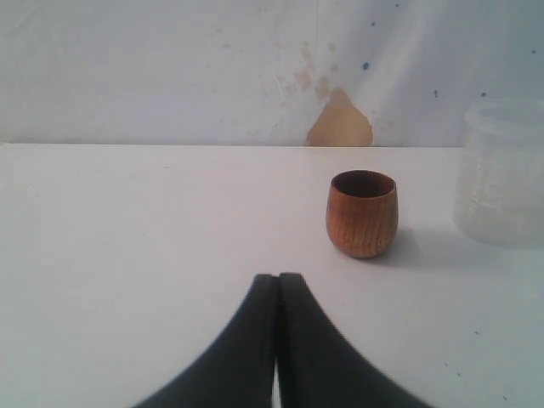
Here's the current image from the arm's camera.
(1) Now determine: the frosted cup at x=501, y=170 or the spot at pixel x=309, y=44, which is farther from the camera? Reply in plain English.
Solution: The spot at pixel x=309, y=44 is further.
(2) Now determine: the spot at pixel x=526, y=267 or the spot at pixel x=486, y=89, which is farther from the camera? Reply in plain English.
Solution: The spot at pixel x=486, y=89 is further.
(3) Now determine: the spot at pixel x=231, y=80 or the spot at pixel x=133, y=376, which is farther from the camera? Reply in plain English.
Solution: The spot at pixel x=231, y=80 is further.
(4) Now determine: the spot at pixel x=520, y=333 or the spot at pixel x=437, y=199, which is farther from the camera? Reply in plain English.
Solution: The spot at pixel x=437, y=199 is further.
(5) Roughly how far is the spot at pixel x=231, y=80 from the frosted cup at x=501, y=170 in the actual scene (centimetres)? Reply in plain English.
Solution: Roughly 43.2 cm in a straight line.
